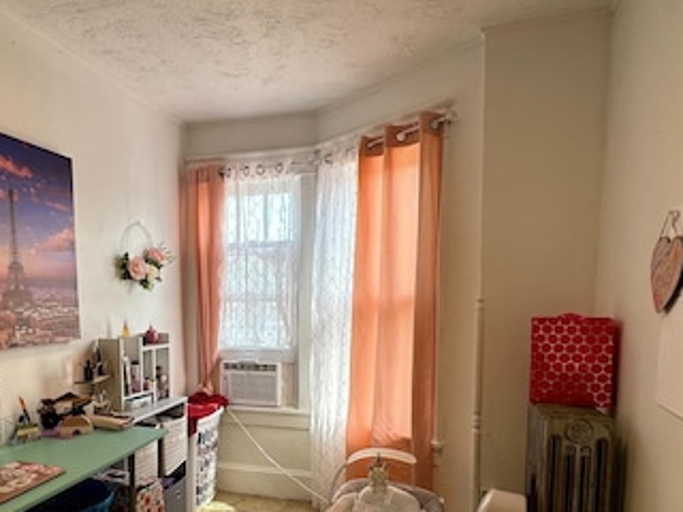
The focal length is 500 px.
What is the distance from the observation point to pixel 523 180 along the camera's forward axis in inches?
104

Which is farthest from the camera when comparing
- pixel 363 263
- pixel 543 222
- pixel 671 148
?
pixel 363 263

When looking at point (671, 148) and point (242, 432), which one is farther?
point (242, 432)

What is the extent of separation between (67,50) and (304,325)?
206 centimetres

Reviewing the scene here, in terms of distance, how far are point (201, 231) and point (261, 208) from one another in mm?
443

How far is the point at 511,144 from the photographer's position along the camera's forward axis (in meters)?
2.66

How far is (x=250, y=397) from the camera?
335 centimetres

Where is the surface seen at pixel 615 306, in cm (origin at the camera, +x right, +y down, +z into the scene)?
(107, 24, 229)

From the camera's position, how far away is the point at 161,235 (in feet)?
10.5

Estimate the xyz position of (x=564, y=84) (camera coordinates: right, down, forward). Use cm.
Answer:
(93, -71, 264)

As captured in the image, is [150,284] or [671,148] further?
[150,284]

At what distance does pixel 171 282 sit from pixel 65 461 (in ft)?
5.96

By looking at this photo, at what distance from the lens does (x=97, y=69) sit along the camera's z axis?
2.65 metres

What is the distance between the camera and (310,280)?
133 inches

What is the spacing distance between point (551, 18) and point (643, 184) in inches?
38.0

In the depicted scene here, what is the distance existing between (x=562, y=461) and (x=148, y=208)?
256 centimetres

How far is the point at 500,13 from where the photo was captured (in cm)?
259

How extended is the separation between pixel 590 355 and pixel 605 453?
16.6 inches

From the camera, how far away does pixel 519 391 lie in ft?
8.40

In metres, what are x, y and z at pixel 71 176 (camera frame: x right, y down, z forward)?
(-1.33, -0.38, 2.34)

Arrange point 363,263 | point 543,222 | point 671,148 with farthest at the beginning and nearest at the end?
point 363,263, point 543,222, point 671,148

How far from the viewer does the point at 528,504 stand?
220 cm

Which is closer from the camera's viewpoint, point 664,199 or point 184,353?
point 664,199
